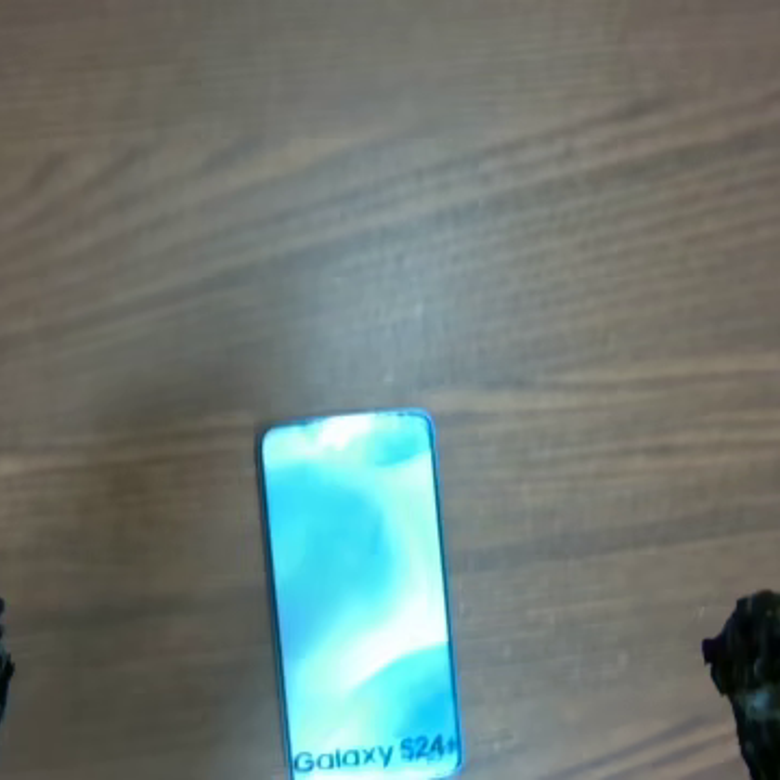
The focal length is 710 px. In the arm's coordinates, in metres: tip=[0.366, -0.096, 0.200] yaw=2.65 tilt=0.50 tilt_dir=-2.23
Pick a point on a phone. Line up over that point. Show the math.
Phone: at (347, 464)
Going straight down, the gripper lands at: (293, 488)
Error right in the picture ≈ 0.023 m
Error up in the picture ≈ 0.010 m
Picture right, in the arm's axes = (cos(yaw), sin(yaw)) = (cos(2.65), sin(2.65)) = (-0.882, 0.472)
Picture up, in the arm's axes = (-sin(yaw), cos(yaw)) = (-0.472, -0.882)
Move = error right · picture right + error up · picture up = 0.023 · (-0.882, 0.472) + 0.010 · (-0.472, -0.882) = (-0.025, 0.002) m
Target = tip + move = (0.366, -0.096) + (-0.025, 0.002) = (0.341, -0.094) m
Distance to move = √((-0.025)² + 0.002²) = 0.025 m
Lined up to begin with (within 0.02 m)? 0.025 ≥ 0.02, so no
